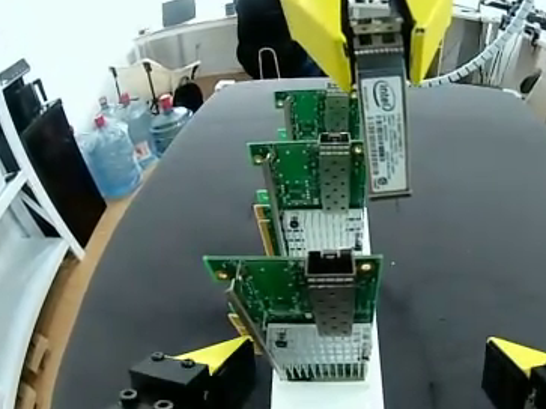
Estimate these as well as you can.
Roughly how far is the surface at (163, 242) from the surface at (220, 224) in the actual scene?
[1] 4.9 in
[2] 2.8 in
[2] 2.8 in
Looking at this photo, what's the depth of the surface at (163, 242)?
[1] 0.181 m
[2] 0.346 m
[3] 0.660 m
[2] 0.346 m
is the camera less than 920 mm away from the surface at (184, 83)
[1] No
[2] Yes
[1] No
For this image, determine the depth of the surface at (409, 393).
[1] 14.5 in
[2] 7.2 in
[2] 7.2 in
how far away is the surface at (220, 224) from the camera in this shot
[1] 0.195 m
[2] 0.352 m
[2] 0.352 m
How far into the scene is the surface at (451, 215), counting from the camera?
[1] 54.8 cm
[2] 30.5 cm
[2] 30.5 cm
